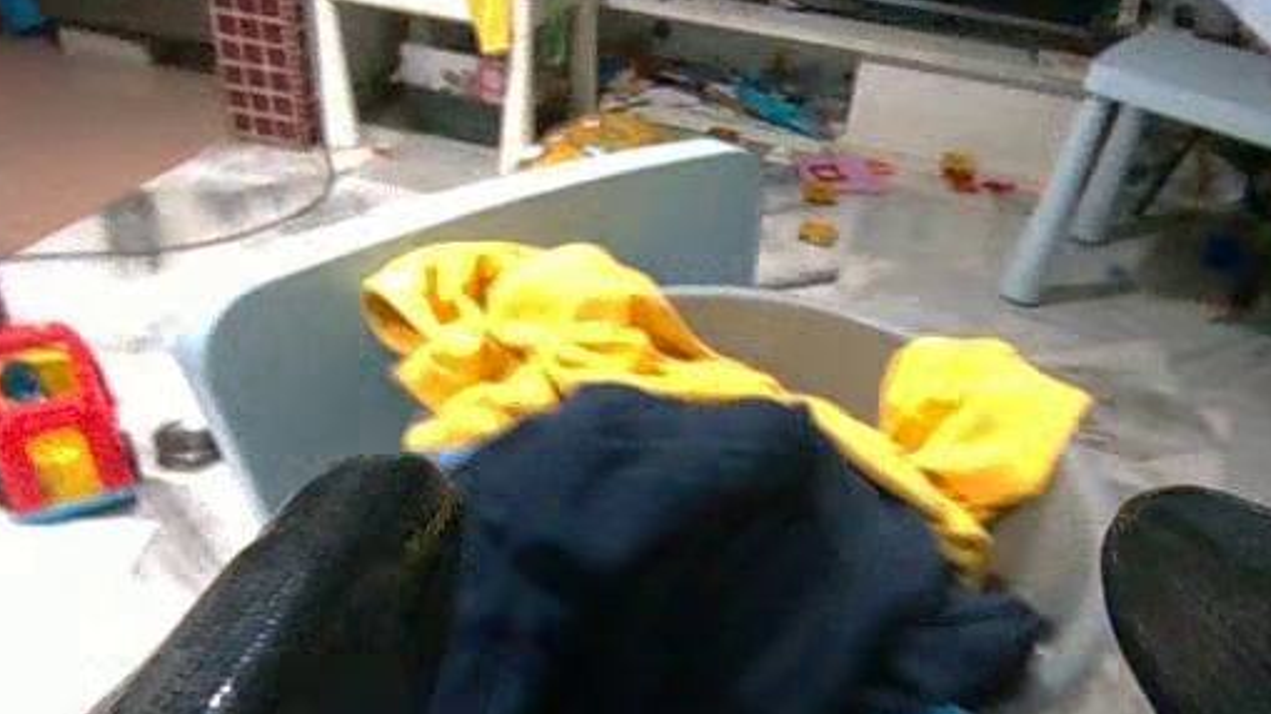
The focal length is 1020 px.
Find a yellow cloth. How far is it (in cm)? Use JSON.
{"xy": [500, 328], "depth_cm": 43.5}
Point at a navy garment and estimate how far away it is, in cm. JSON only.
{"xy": [687, 590], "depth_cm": 30.0}
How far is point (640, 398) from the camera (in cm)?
33.4
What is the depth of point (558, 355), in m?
0.409
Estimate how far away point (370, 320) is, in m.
0.469
